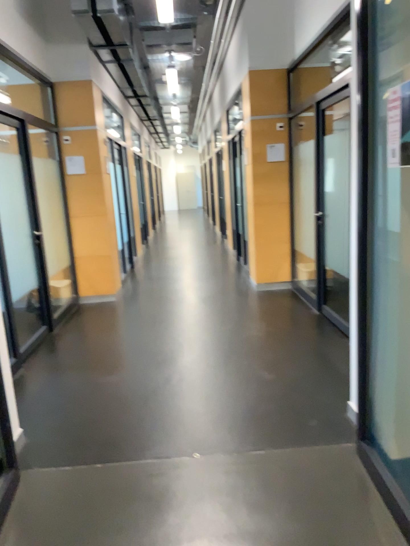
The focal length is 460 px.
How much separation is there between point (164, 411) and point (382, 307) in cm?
148

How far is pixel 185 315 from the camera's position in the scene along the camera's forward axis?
16.2 feet

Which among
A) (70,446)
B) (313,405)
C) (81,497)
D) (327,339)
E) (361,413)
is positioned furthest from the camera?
(327,339)

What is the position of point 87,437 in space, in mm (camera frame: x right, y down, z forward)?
(-678, 952, 2631)

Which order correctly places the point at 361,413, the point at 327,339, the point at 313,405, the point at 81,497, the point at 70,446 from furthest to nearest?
1. the point at 327,339
2. the point at 313,405
3. the point at 70,446
4. the point at 361,413
5. the point at 81,497

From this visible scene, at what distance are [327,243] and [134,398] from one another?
2.38 m

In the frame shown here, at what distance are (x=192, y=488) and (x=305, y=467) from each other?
0.56 m

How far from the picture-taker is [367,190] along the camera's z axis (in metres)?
2.12

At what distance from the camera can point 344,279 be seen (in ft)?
13.0

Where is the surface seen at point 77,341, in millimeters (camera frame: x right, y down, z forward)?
(-1211, 657, 4309)

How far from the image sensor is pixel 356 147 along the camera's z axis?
219cm

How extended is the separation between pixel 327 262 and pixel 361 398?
2.18 m

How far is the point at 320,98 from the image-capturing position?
4.02 metres

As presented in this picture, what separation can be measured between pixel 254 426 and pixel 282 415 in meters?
0.20

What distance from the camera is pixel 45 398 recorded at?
3137 mm

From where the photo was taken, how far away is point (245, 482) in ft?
7.12

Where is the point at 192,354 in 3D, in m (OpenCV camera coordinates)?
(-0.11, 0.69, 3.82)

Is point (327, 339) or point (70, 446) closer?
point (70, 446)

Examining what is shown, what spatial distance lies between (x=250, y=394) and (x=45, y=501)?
1.40 meters

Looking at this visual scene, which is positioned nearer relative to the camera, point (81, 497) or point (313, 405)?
point (81, 497)

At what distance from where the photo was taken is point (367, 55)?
1.98 m

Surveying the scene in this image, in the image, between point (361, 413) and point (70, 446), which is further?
point (70, 446)

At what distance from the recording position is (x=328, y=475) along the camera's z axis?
7.14 feet
